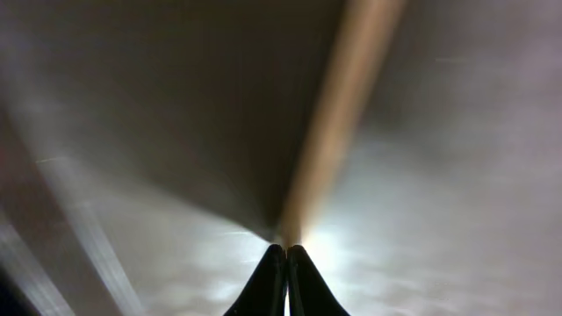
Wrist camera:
The point at x=385, y=152 has a depth from the camera of nine centimetres.
The Euclidean distance from the point at x=406, y=59 to the point at x=306, y=148 measures four centimetres.
The direct distance between the point at x=112, y=209 and the point at x=523, y=46 works out to thirteen centimetres.
The distance between the lens and the point at x=523, y=46 is eight centimetres.
The point at x=422, y=240 has a depth from the camera of eleven centimetres.
The camera sees the point at x=112, y=209 at a depth of nine centimetres.
As the crow flies, the point at x=422, y=240 to the point at x=385, y=152 is four centimetres.
